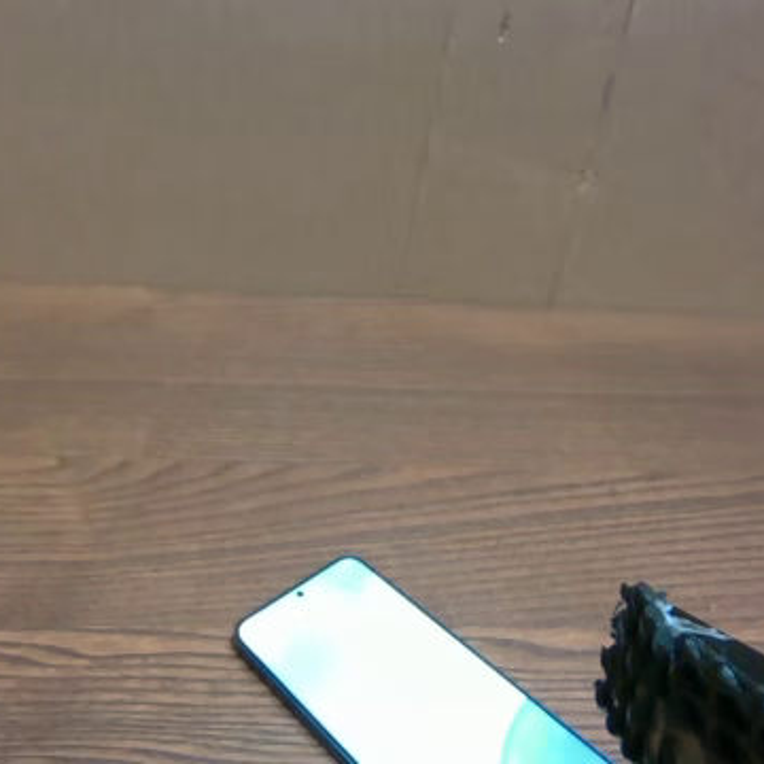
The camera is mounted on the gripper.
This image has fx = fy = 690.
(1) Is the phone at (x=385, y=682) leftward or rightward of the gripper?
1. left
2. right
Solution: 2
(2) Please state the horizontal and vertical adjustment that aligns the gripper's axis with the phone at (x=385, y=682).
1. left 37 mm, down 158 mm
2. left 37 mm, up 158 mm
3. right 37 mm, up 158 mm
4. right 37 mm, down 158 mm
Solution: 4
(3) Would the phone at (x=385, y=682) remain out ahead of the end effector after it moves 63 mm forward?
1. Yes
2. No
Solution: 1
